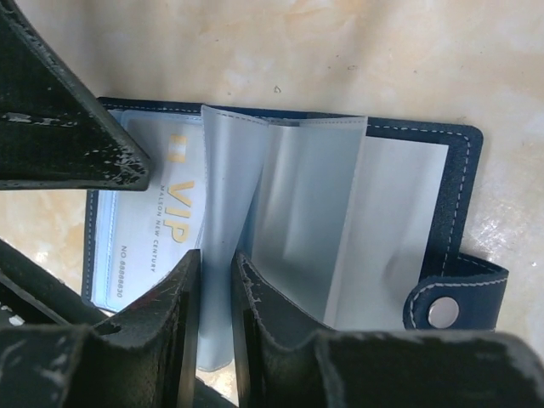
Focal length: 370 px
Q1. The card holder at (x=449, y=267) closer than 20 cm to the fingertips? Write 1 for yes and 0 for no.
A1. 1

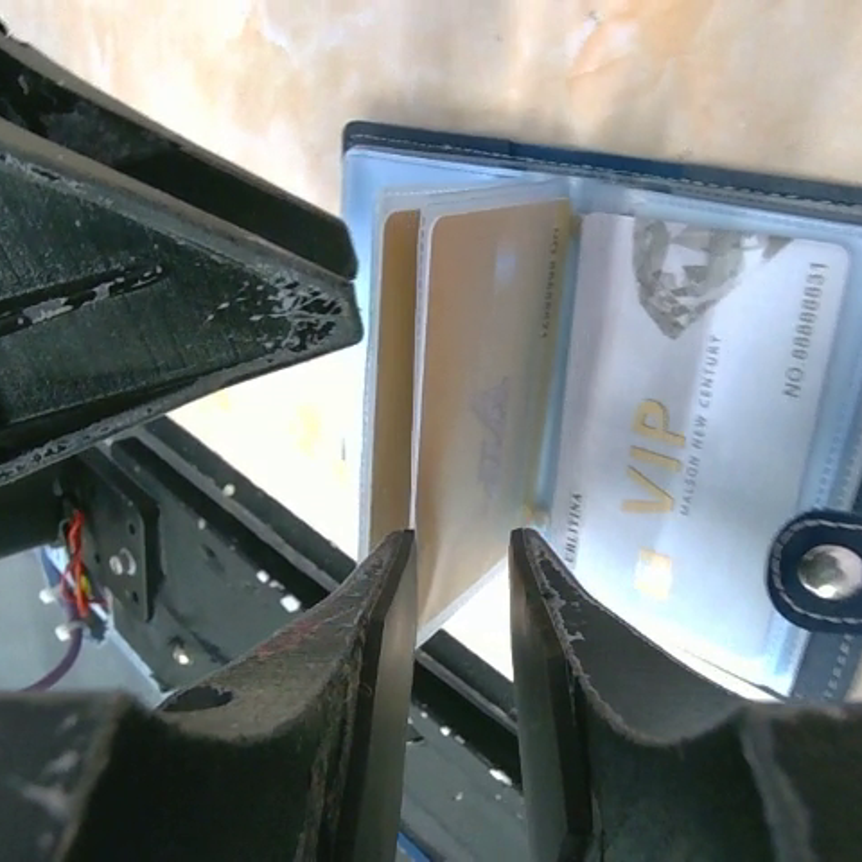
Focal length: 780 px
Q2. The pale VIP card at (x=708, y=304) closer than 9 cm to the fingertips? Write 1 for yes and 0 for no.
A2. 1

